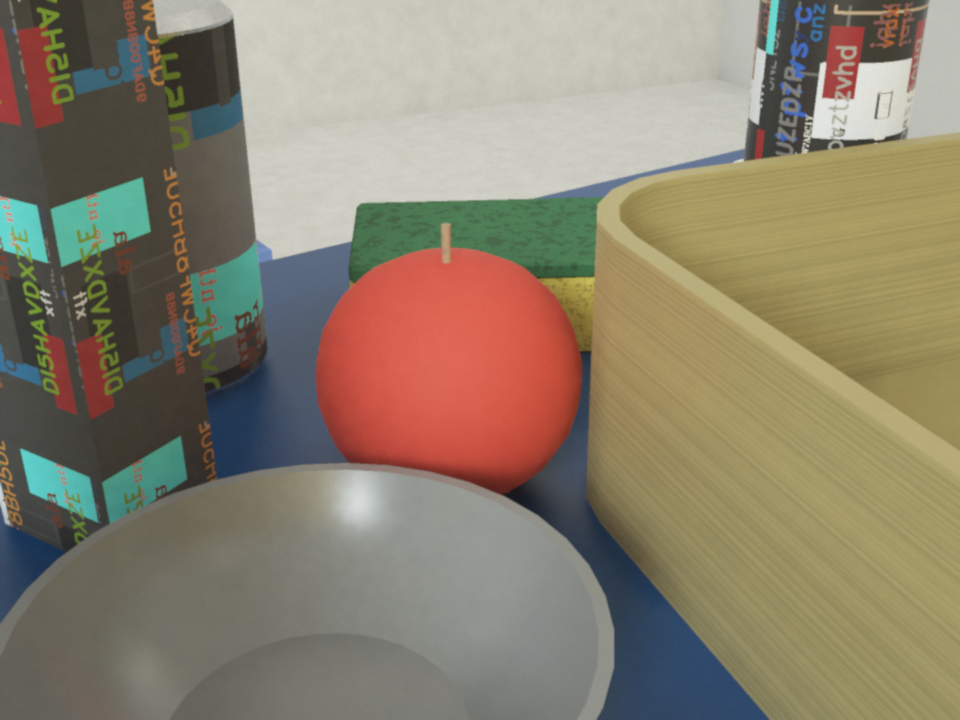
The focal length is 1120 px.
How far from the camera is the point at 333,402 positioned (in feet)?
0.95

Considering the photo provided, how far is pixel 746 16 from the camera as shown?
4143mm

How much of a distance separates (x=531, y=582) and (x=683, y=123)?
3.71m

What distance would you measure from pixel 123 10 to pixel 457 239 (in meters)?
0.17

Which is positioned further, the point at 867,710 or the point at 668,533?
the point at 668,533

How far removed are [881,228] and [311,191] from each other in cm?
292.7

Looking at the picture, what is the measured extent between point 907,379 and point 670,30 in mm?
4068

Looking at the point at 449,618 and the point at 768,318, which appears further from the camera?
the point at 768,318

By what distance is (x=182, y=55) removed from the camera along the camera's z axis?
31.9cm

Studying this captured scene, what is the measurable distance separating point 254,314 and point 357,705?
6.60 inches

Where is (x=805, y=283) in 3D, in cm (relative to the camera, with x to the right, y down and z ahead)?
(10.0, -2.3, 34.4)

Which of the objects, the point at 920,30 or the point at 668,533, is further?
the point at 920,30

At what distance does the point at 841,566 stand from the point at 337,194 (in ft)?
9.92

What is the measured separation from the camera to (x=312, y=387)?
1.235 feet

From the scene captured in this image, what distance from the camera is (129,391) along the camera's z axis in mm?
272

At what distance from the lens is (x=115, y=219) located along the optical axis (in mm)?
256

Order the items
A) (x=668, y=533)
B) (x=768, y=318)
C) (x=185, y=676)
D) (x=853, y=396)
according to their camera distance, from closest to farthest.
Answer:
(x=853, y=396) < (x=185, y=676) < (x=668, y=533) < (x=768, y=318)

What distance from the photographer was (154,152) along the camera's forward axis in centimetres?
26.1

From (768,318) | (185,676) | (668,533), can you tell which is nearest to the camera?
(185,676)

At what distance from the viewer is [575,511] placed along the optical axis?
0.31 metres

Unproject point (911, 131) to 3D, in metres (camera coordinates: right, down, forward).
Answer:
(1.343, -0.711, 3.500)

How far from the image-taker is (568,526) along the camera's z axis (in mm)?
304

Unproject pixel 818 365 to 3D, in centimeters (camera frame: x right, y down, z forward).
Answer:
(6.3, 0.1, 20.8)
